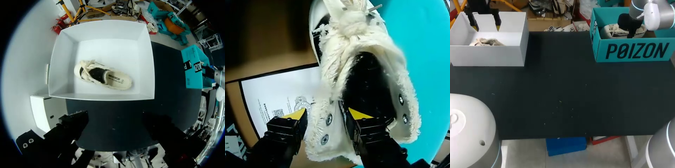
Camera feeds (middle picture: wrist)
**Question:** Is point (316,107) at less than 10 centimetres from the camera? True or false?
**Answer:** true

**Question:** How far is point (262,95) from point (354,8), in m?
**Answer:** 0.150

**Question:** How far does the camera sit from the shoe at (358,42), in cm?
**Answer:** 6.4

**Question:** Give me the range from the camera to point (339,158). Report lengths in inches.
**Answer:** 7.2

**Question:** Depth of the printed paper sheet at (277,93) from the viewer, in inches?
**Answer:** 5.2

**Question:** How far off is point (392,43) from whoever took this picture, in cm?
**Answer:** 6.4

